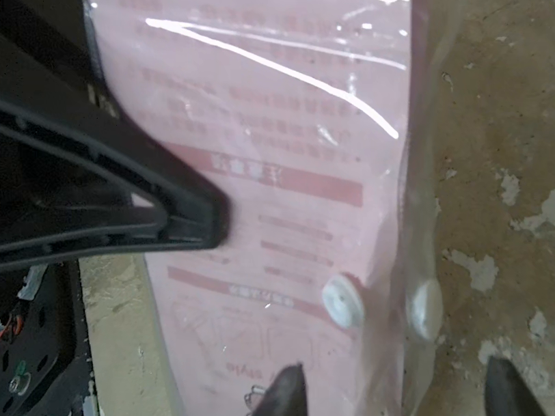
- I'd like the distance from the camera to point 25,101. (in meters) No need to be exact. Number only.
= 0.12
- What's the depth of point 392,356 in this frame (meters)? No need to be exact. Number only.
= 0.12
- Find out if point 15,181 is farther than 0.12m from the camera
= yep
- Is point 494,229 at a shallower depth than point 340,253?
= nope
